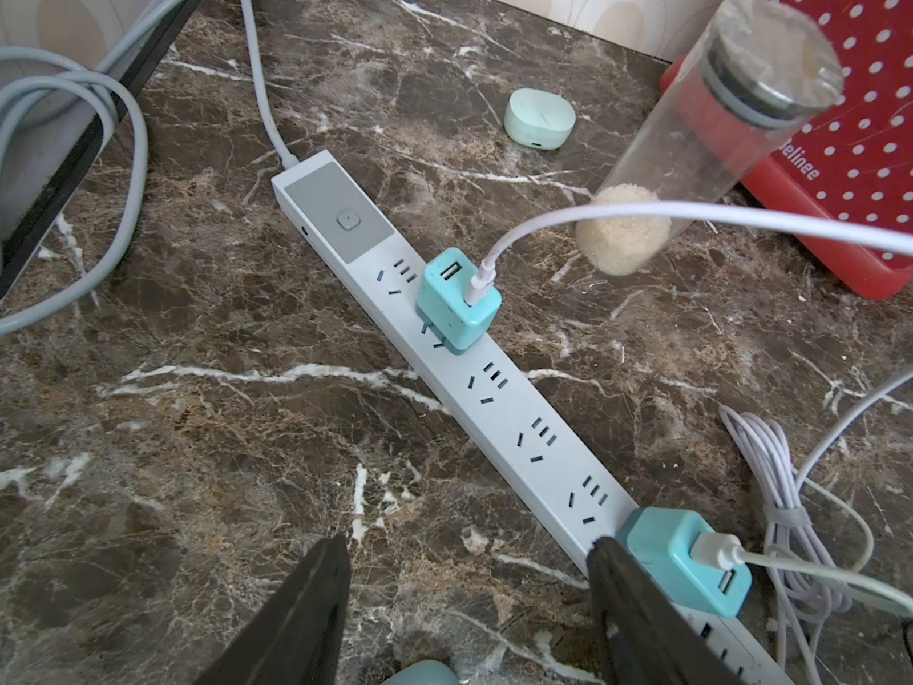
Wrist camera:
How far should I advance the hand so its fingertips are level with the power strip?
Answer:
around 10.6 cm
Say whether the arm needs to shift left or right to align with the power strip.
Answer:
right
